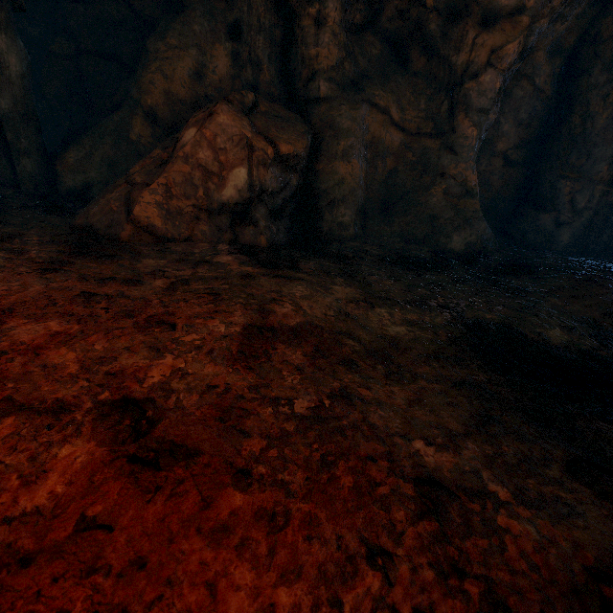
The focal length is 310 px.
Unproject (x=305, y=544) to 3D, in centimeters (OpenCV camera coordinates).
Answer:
(0, 65, 84)

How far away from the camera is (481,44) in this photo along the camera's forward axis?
365cm

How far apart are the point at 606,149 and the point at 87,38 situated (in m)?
7.72

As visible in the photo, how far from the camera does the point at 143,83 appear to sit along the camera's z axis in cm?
363

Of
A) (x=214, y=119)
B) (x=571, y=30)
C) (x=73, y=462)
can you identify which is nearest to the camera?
(x=73, y=462)

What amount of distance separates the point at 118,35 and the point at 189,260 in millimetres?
4259

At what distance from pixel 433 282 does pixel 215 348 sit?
2151mm

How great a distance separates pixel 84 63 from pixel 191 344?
5330 millimetres

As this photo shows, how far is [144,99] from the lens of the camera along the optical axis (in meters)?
3.62

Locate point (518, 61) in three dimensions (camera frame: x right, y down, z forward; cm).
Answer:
(283, -327, 409)

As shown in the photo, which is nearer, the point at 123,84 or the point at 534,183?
the point at 123,84

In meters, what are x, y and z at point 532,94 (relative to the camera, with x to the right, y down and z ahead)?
(3.55, -3.34, 4.82)

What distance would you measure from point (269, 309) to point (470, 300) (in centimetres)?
175

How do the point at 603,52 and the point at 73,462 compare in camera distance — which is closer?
the point at 73,462

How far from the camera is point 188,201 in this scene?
2.82 m

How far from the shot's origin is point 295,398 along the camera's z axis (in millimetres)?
1295

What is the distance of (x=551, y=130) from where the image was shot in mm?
5172

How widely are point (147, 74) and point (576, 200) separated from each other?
21.1 ft

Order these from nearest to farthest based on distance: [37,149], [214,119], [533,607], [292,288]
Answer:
[533,607] < [292,288] < [214,119] < [37,149]

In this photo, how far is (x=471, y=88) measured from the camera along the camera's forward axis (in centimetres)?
383

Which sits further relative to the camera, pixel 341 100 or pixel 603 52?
pixel 603 52

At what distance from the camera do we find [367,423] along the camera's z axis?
1.24m

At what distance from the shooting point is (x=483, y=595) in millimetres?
785
